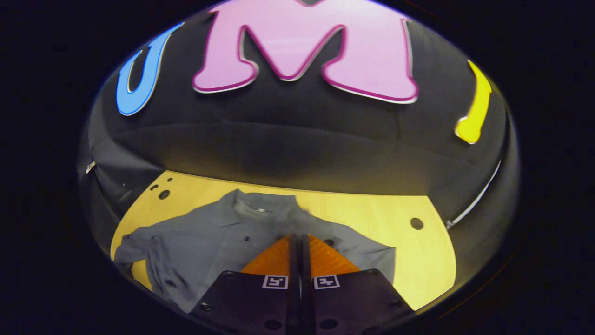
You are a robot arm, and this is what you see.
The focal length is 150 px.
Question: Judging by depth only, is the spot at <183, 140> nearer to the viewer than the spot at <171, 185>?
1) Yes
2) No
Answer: 1

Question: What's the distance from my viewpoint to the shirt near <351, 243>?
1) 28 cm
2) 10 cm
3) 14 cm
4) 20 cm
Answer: 1

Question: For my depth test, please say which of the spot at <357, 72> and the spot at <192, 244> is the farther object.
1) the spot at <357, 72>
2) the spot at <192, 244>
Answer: 2

